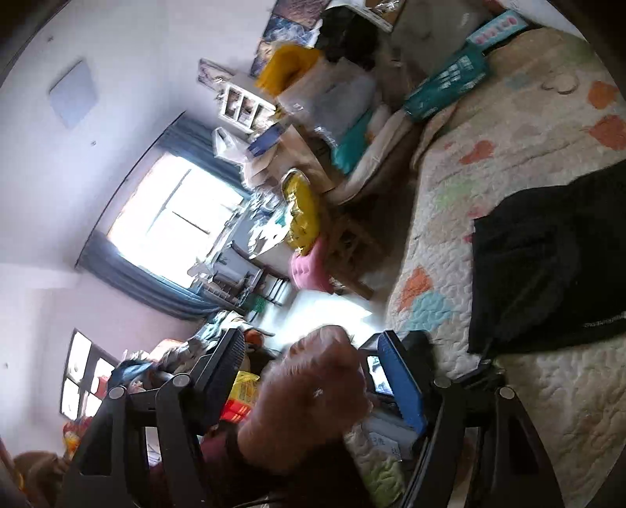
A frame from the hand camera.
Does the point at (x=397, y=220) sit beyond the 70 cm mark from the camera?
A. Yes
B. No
A
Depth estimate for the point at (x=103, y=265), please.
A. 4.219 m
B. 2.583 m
B
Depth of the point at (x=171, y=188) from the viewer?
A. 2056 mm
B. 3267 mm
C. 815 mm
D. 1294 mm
B
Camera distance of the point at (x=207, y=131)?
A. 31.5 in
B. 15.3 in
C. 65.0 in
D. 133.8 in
D
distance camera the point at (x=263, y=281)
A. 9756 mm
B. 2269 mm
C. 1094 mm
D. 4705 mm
B
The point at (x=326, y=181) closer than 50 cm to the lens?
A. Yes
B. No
B
